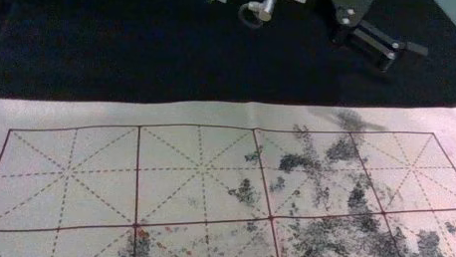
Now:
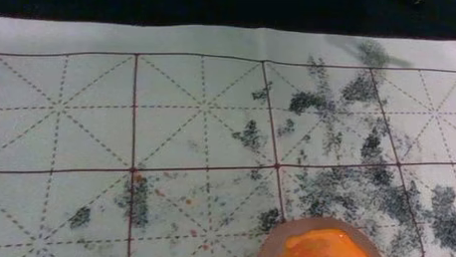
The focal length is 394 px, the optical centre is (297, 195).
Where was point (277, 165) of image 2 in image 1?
[271, 217]
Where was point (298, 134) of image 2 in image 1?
[288, 190]
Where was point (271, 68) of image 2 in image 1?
[261, 134]
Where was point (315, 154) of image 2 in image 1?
[305, 207]
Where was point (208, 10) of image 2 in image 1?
[203, 89]
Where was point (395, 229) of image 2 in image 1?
out of view
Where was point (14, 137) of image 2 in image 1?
[24, 200]
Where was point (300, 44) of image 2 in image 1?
[285, 114]
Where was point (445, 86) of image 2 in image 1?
[418, 145]
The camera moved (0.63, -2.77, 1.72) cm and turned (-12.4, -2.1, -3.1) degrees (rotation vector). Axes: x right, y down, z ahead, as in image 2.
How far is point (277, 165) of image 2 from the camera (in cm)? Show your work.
In image 1: (271, 217)
Lens distortion: small
With the camera's turn undone = (271, 217) rotated by (12.4, 2.1, 3.1) degrees = (286, 130)
Shift in y = 130 - 165 = -35 px
Pixels from centre = 130 - 195 = -65 px
Depth = (focal length * move down - pixels from centre * move ahead) / shift = (394 * (-2.77) - (-65) * 1.72) / (-35) = (-1091.38 - (-111.8)) / (-35) = -979.58 / (-35) = 28.0 cm
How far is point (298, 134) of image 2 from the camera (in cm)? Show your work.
In image 1: (288, 190)
Lens distortion: small
With the camera's turn undone = (288, 190) rotated by (12.4, 2.1, 3.1) degrees = (305, 103)
Shift in y = 103 - 134 = -31 px
Pixels from centre = 103 - 195 = -92 px
Depth = (focal length * move down - pixels from centre * move ahead) / shift = (394 * (-2.77) - (-92) * 1.72) / (-31) = (-1091.38 - (-158.24)) / (-31) = -933.14 / (-31) = 30.1 cm
